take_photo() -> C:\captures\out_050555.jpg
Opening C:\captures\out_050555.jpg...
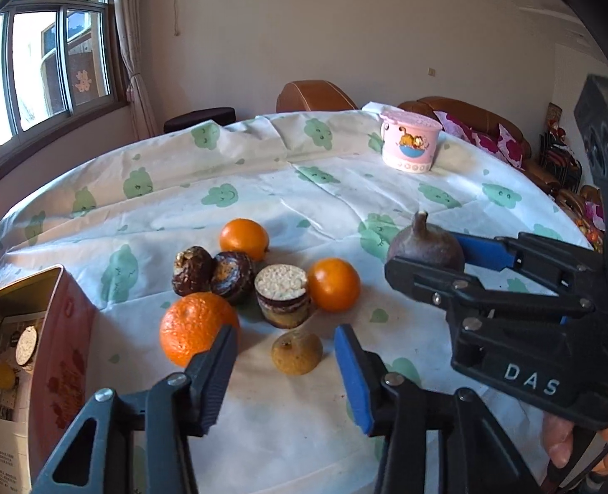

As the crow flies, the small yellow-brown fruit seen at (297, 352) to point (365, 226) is 0.151 metres.
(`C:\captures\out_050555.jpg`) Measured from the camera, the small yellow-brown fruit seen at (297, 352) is 0.121 metres away.
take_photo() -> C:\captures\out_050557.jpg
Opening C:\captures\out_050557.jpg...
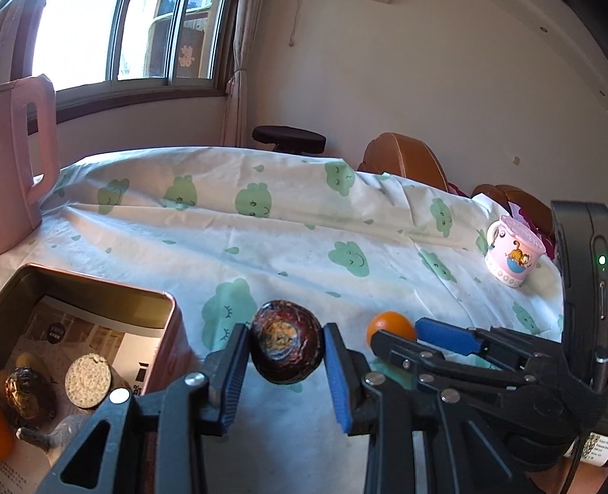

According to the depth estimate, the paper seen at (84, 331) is 0.125 metres from the camera.
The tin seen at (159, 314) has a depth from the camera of 0.135 metres.
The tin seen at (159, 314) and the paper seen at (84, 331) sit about 0.071 metres from each other.
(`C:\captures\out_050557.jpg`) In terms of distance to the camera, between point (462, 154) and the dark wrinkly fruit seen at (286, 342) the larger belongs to point (462, 154).
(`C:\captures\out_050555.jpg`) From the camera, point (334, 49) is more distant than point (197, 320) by 1.725 metres.
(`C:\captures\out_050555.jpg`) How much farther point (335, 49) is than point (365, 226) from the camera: 1.607 metres.
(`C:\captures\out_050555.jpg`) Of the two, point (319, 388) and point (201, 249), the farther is point (201, 249).
